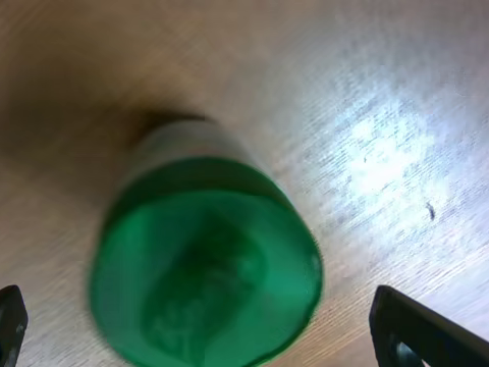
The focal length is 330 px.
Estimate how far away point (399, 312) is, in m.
0.075
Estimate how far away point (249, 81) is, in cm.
15.1
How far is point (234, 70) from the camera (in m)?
0.149
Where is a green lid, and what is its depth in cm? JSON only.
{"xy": [208, 273], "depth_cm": 8.7}
